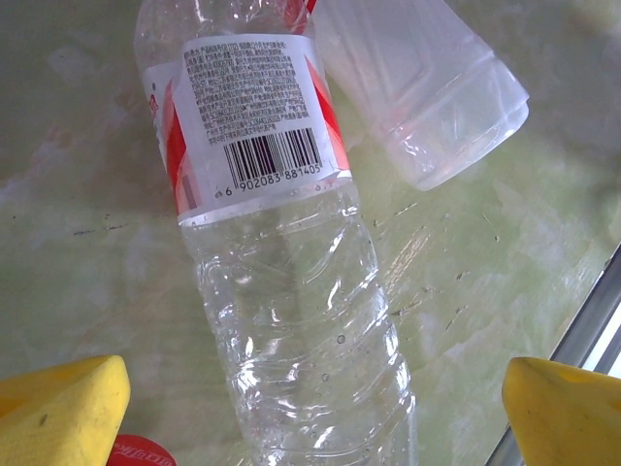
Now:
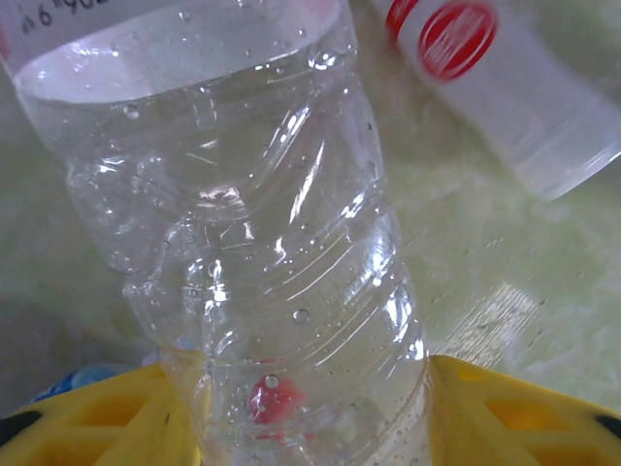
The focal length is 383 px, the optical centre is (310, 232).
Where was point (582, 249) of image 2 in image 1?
[498, 209]
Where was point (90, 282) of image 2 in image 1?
out of view
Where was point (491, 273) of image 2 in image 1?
[403, 247]
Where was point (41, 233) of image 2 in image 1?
out of view
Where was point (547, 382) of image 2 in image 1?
[467, 364]
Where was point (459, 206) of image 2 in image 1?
[362, 165]
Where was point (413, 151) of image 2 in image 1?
hidden
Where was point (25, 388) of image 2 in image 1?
out of view
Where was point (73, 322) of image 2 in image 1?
out of view
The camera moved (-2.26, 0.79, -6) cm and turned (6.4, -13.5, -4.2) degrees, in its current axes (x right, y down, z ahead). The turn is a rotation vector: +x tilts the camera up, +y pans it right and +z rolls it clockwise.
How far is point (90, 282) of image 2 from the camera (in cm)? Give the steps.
Same point in image 1: out of view, so can't triangulate
Depth: about 22.4 cm
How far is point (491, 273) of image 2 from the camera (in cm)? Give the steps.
Same point in image 1: (403, 247)
Lens distortion: small
Without the rotation = (403, 247) rotated by (-6.4, 13.5, 4.2) degrees = (505, 305)
Shift in y = 305 - 273 = 32 px
Pixels from centre = 305 - 232 = 73 px
Depth = (focal length * move down - pixels from centre * move ahead) / shift = (383 * 0.79 - 73 * (-6)) / 32 = (302.57 - (-438)) / 32 = 740.57 / 32 = 23.1 cm
